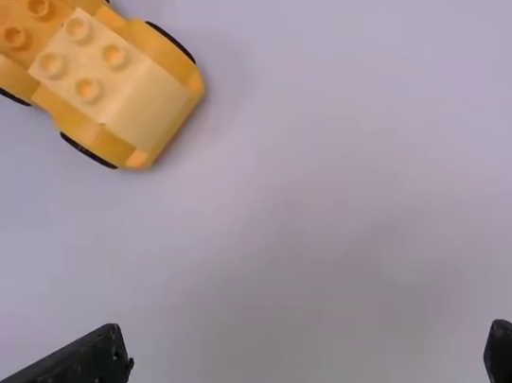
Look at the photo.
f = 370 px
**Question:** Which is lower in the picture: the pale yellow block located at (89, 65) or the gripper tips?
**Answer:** The gripper tips

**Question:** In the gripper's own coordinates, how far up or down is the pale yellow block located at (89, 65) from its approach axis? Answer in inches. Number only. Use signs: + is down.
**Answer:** -2.4

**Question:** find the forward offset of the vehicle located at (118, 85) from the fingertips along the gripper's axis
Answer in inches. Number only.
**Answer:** 3.0

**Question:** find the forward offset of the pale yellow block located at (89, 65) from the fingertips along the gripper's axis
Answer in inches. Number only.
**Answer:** 3.0

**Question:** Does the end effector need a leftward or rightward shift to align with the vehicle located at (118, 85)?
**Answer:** left

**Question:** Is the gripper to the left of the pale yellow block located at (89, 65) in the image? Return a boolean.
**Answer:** False

